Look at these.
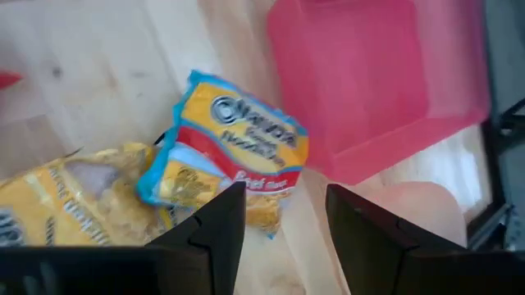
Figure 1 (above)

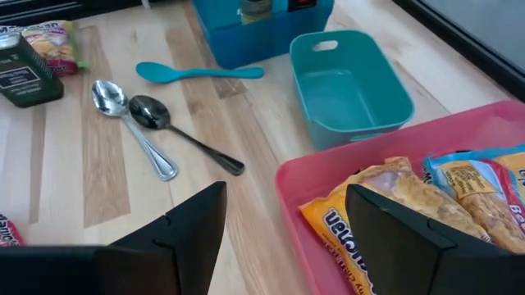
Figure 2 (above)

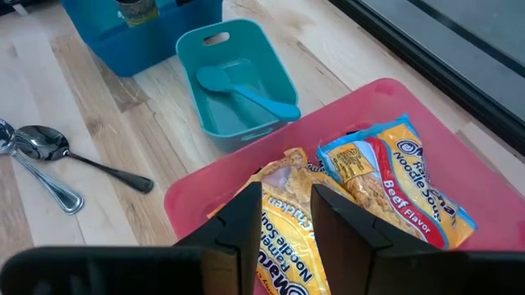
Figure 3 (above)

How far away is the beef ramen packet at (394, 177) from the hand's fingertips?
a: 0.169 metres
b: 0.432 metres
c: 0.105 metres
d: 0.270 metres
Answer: a
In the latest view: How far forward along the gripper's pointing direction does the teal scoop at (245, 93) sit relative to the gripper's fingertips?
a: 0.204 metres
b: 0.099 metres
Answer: a
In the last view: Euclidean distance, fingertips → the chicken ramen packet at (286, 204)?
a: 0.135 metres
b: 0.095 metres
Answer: a
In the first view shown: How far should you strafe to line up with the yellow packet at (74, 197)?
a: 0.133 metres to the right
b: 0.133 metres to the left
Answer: b
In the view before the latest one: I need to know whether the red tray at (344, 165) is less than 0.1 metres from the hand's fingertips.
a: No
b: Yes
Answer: a
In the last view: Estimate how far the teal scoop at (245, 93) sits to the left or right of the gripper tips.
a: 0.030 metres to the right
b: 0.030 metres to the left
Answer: b
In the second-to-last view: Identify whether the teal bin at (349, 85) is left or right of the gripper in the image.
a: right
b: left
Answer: a
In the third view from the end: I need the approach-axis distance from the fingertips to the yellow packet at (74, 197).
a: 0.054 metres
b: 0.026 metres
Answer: a
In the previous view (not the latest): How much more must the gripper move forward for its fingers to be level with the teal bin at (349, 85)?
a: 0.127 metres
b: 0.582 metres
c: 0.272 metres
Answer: c
